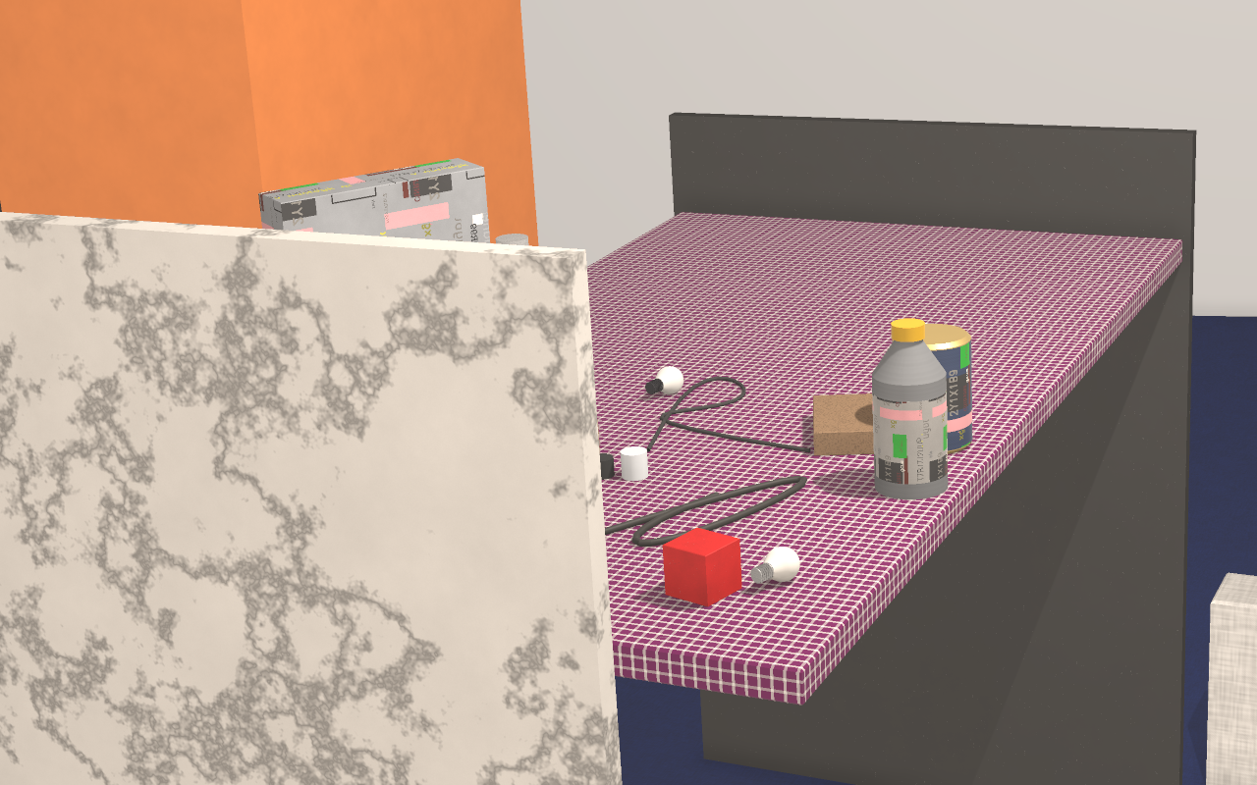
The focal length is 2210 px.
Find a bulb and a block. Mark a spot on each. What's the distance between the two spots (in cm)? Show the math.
Bulb: at (777, 566), depth ≈ 180.4 cm
Block: at (702, 566), depth ≈ 177.3 cm
Difference in the image plane ≈ 6.2 cm
Depth difference = 180.4 − 177.3 = 3.1 cm
Distance = √(difference in the image plane² + depth difference²) = √(6.2² + 3.1²) = 6.9 cm
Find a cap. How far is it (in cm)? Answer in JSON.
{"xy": [634, 463], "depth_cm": 206.0}
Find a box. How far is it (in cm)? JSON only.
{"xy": [843, 424], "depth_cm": 211.0}
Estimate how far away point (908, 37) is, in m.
5.283
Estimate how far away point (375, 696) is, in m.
1.399
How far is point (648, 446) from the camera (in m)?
2.141
